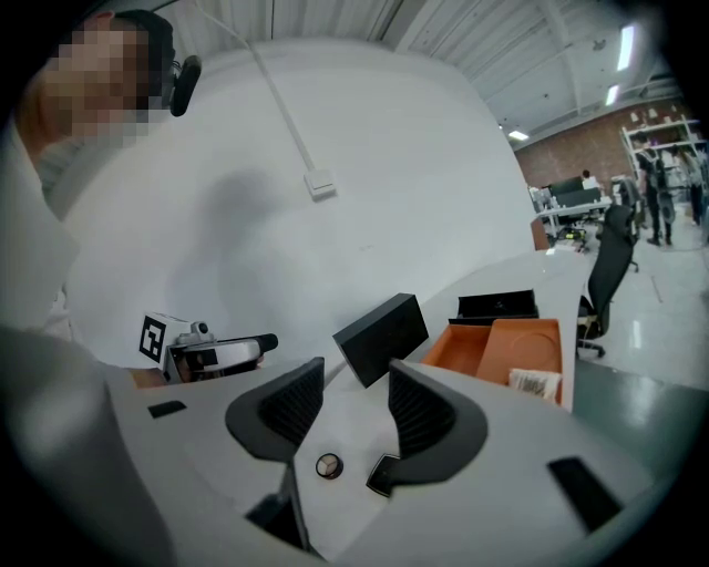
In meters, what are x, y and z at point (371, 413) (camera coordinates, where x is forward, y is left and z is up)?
(0.311, -0.031, -0.289)

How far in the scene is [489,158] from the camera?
33.16 inches

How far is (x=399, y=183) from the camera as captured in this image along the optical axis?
2.063ft

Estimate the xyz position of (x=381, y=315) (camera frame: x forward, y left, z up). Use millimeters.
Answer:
(415, -61, -84)

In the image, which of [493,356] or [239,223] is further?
[239,223]

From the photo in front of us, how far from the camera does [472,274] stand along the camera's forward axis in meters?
0.72

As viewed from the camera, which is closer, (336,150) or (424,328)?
(424,328)

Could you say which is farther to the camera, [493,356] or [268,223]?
[268,223]

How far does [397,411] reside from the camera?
0.09 metres

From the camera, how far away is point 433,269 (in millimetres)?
697

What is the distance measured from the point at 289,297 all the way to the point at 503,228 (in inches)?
51.75

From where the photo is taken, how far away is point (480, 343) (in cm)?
33.7

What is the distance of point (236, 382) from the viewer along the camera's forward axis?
0.05 meters

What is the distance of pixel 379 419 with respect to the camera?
29.0cm

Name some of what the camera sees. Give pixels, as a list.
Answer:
- black compact (381,475)
- small round case (329,466)

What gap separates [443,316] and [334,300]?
1.265 ft

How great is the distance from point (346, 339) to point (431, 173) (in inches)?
32.07

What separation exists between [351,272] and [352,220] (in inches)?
7.40
